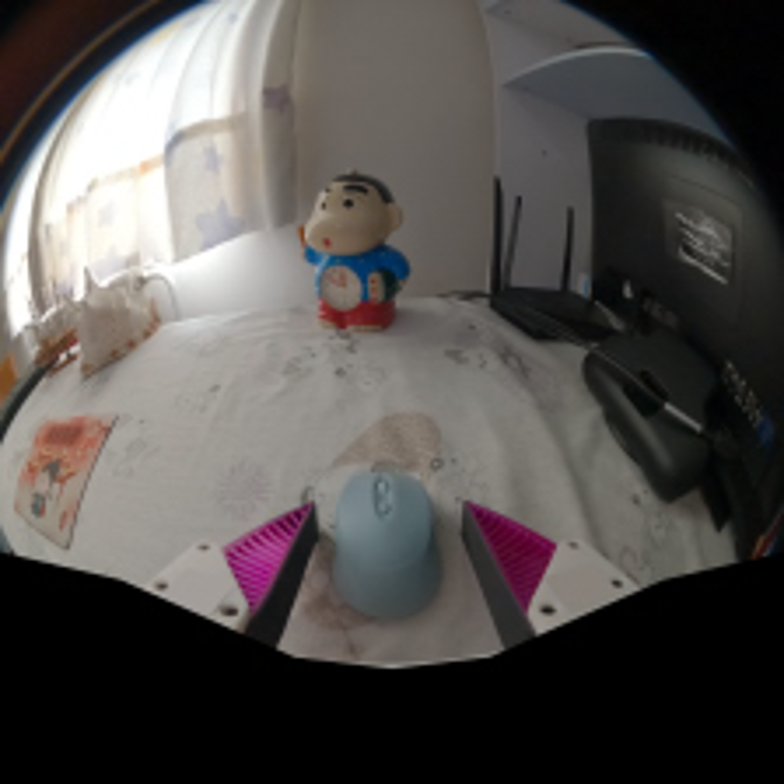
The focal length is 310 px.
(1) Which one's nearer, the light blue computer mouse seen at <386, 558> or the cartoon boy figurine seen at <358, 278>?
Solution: the light blue computer mouse
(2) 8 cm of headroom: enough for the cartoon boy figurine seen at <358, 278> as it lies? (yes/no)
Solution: no
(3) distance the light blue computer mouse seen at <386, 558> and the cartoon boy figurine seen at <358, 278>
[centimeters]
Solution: ~32.0 cm
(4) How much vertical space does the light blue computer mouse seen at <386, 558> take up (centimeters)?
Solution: ~3.3 cm
